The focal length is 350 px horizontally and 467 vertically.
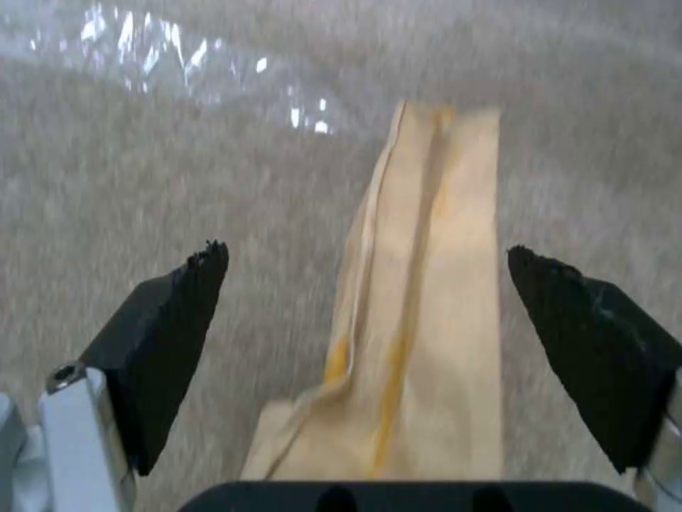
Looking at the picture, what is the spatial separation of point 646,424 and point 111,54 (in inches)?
11.26

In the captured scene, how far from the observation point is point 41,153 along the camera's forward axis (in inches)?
7.35

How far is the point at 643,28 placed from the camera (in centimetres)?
36.5

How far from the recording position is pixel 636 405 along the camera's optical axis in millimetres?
76

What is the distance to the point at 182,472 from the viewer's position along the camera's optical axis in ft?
0.48

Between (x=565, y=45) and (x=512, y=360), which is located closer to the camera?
(x=512, y=360)

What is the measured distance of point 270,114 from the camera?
0.745 ft

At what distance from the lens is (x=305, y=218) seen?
0.663 feet

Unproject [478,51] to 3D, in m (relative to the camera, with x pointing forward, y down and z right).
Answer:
(0.297, -0.133, 0.118)

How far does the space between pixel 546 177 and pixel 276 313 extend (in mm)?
210

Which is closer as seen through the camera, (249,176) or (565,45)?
(249,176)

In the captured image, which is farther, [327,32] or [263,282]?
[327,32]

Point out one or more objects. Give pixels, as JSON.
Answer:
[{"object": "paper bag", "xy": [426, 284]}]

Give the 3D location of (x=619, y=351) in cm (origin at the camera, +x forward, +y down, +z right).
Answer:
(7.9, 1.6, 6.4)

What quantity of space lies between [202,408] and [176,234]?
71 millimetres

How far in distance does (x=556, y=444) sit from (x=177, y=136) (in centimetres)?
24.8

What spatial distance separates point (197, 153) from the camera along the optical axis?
20.5 centimetres

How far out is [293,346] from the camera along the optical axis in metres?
0.17
